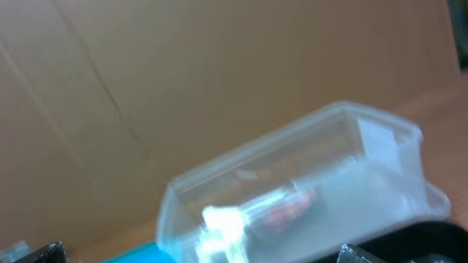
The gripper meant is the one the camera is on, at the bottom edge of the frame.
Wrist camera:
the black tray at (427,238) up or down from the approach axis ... down
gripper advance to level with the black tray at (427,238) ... 136 mm
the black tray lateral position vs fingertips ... 213 mm to the right
